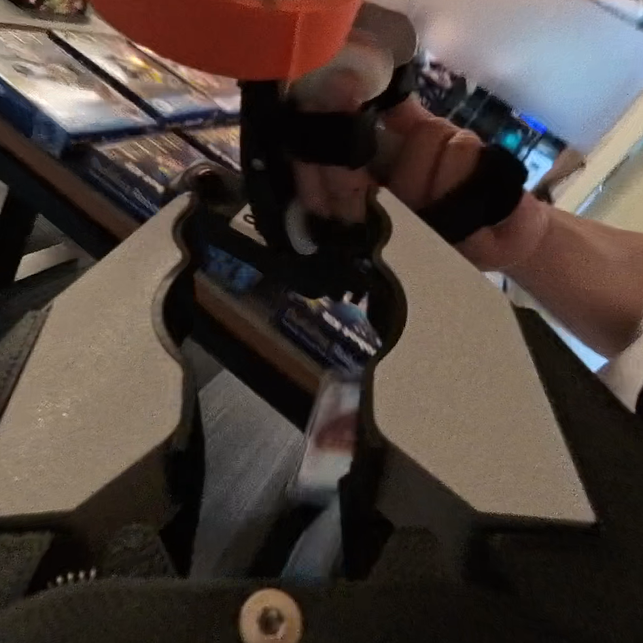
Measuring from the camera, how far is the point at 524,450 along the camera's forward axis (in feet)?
0.245

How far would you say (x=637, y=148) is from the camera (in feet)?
13.545

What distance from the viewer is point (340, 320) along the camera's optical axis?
804 millimetres

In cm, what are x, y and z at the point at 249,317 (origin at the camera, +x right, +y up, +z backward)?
(-10.7, 1.7, -79.8)

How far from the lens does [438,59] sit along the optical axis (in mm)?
4532

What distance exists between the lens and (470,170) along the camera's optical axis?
22.6 cm

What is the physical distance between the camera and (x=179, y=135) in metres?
1.004

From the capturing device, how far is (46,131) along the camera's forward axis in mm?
793

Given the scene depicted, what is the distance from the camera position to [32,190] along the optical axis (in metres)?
0.886

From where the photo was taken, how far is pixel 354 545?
0.370 m
